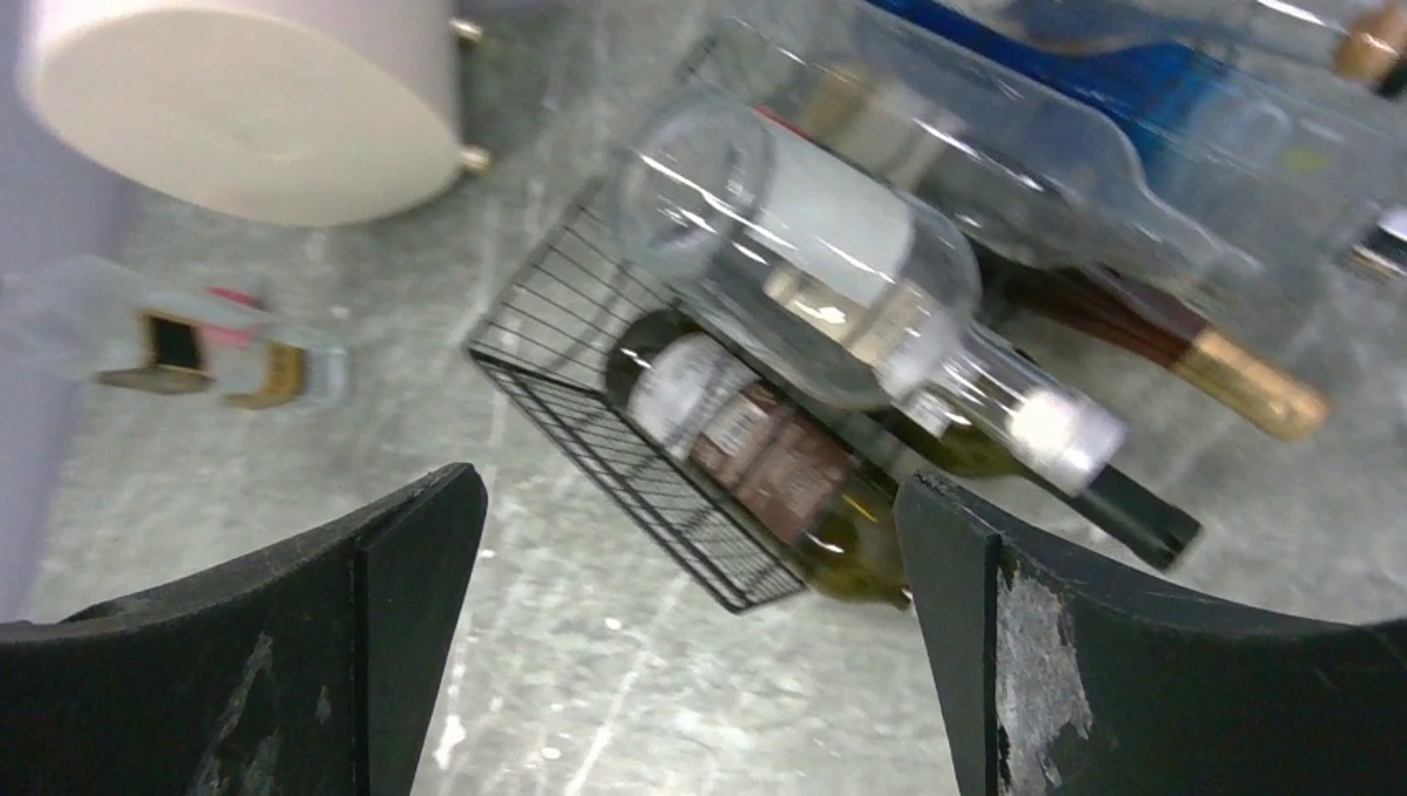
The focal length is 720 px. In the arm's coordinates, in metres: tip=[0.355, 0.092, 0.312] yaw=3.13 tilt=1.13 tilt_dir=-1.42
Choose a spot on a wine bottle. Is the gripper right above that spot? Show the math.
Wine bottle: pixel (715, 415)
Going straight down, the gripper lands at: (853, 531)
Offset right in the picture ≈ -0.071 m
Offset up in the picture ≈ 0.062 m
Picture right, in the arm's axes = (cos(yaw), sin(yaw)) = (cos(3.13), sin(3.13)) = (-1.000, 0.012)
Picture up, in the arm's axes = (-sin(yaw), cos(yaw)) = (-0.012, -1.000)
Move = offset right * picture right + offset up * picture up = -0.071 * (-1.000, 0.012) + 0.062 * (-0.012, -1.000) = (0.070, -0.063) m
Target = tip + move = (0.355, 0.092) + (0.070, -0.063) = (0.425, 0.029) m
Length of the move = sqrt(0.070^2 + (-0.063)^2) = 0.094 m
Lined up (within 0.02 m)? 0.094 >= 0.02, so no
